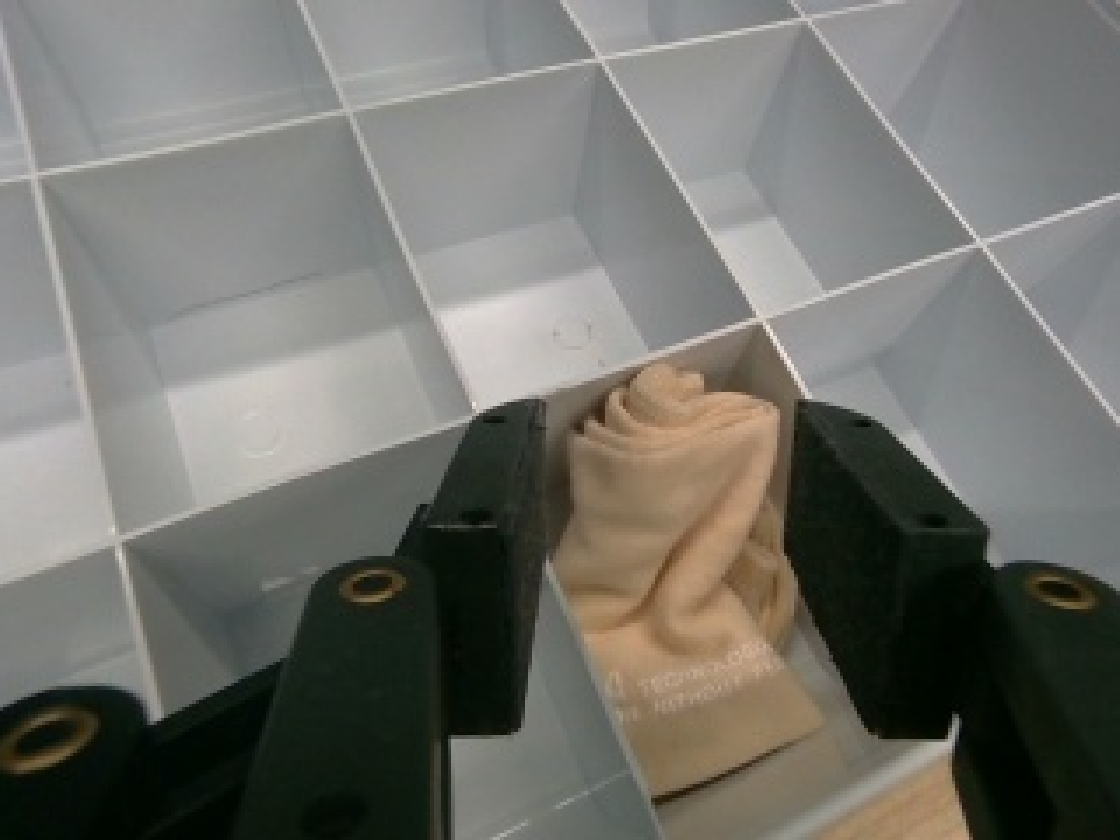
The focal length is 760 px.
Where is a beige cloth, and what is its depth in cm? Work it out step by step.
Pixel: (673, 572)
Endpoints: (649, 370), (707, 779)
Size in pixels = sqrt((707 - 649)^2 + (779 - 370)^2) = 413 px
Real size ≈ 7.8 cm
Distance = focal length * real size / size in pixels = 760 * 7.8 / 413 = 14.4 cm
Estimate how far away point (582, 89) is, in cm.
18.7
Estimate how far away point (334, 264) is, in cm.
20.3
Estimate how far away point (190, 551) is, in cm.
13.3
